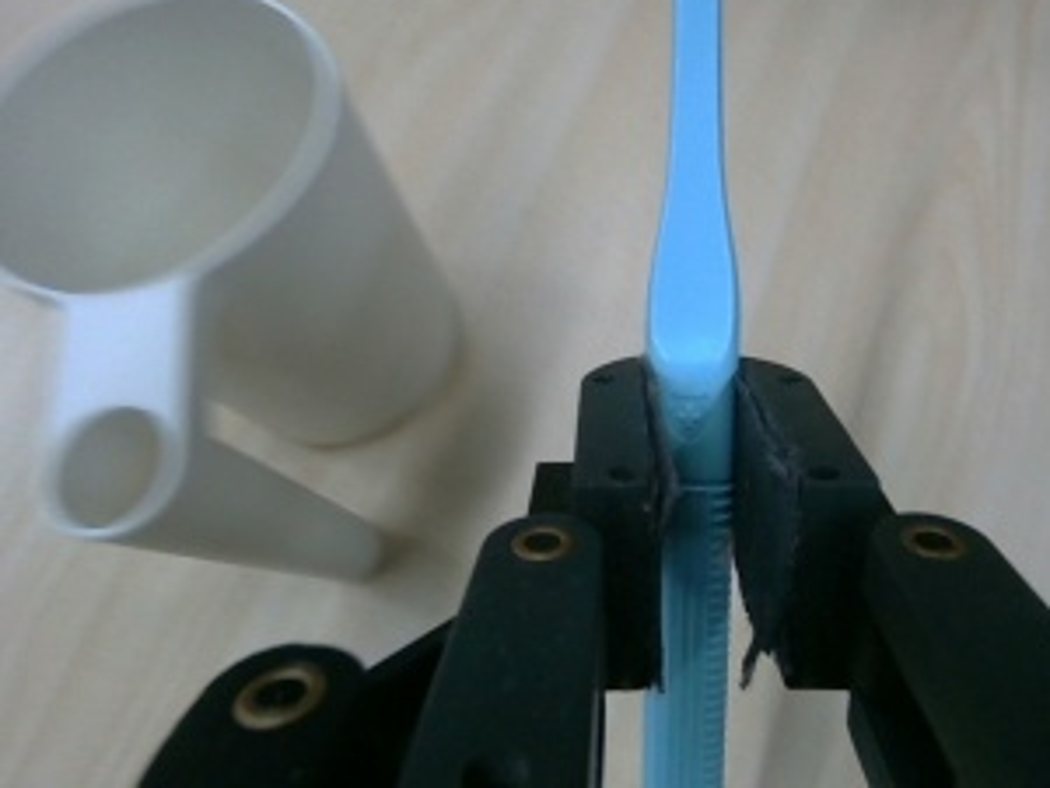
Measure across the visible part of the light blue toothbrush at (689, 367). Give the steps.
Real size ≈ 1.1 cm
Endpoints: (648, 366), (736, 369)
Apparent size = √((736 - 648)² + (369 - 366)²) = 88 px
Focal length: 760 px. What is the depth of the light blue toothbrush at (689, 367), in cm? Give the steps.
Distance = focal length × real size / apparent size = 760 × 1.1 / 88 = 9.5 cm
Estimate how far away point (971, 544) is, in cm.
6.9
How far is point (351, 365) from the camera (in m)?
0.18
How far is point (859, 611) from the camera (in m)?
0.07
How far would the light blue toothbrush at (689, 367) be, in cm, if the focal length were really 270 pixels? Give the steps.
Distance = focal length × real size / apparent size = 270 × 1.1 / 88 = 3.4 cm
